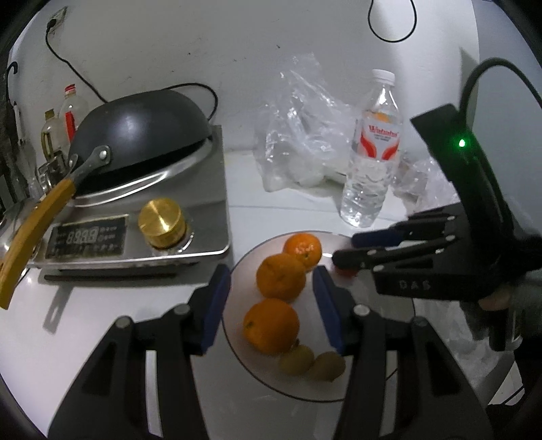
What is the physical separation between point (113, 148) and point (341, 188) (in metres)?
0.392

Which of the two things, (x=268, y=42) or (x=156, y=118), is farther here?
(x=268, y=42)

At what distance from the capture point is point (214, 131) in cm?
42.6

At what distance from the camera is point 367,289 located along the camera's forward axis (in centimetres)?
19.5

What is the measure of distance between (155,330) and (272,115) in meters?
0.341

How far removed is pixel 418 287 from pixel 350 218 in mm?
212

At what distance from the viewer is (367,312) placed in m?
0.073

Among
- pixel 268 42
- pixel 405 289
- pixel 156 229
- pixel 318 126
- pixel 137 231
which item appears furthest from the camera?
pixel 268 42

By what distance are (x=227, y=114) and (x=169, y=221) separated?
1.449ft

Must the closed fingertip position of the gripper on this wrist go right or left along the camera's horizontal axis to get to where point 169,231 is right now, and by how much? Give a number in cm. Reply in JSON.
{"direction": "left", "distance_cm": 7.5}

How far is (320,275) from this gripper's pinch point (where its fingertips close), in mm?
36

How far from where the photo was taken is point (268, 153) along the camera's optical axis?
1.048ft

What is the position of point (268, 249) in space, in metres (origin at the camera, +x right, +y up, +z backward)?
(-0.001, -0.032, -0.214)

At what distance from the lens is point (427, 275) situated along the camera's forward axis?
3.25 inches

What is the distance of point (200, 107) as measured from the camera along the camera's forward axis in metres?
0.460

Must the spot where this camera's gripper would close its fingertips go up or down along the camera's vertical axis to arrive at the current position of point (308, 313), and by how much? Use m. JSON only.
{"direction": "down", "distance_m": 0.053}

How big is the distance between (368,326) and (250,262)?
0.144 meters

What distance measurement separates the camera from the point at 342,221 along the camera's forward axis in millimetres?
305

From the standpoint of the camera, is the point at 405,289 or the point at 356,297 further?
the point at 356,297

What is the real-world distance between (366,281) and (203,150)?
278mm

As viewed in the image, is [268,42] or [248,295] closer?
[248,295]

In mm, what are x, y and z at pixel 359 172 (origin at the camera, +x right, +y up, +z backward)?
(118, 61, -250)

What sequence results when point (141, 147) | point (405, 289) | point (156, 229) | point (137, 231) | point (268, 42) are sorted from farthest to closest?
point (268, 42) → point (141, 147) → point (137, 231) → point (156, 229) → point (405, 289)

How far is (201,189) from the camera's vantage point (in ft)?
0.691

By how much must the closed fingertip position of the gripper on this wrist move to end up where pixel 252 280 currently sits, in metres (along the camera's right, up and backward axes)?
(-0.015, -0.022, -0.056)

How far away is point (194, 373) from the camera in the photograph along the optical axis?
0.130 meters

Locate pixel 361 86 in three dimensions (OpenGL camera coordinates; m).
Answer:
(0.274, 0.393, -0.484)
